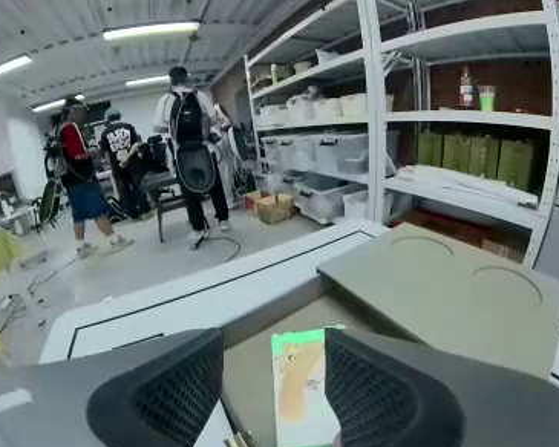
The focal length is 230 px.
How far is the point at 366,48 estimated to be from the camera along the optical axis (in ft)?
3.80

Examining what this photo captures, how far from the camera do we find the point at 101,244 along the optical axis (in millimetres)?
2363

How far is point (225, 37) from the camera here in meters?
3.59

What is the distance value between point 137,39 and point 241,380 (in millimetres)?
4608

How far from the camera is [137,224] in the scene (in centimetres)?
284.8

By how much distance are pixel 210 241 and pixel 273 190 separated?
0.98 m

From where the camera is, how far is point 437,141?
1.25m

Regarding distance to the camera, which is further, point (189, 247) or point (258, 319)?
point (189, 247)

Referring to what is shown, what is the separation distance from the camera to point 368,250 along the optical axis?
293 mm

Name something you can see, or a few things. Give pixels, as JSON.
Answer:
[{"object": "small package", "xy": [297, 385]}]

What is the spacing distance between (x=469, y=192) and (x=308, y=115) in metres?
1.44

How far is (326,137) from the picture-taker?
1.56 m

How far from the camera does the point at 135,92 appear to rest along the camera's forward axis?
15.672ft

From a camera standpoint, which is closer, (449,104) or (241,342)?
(241,342)

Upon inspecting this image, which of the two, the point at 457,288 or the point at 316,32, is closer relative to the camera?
the point at 457,288

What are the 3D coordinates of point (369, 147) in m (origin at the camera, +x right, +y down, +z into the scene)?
(0.591, -0.490, 1.415)

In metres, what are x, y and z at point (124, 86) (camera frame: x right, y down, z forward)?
(-3.679, -3.263, 4.362)

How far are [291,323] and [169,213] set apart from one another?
327.4 cm
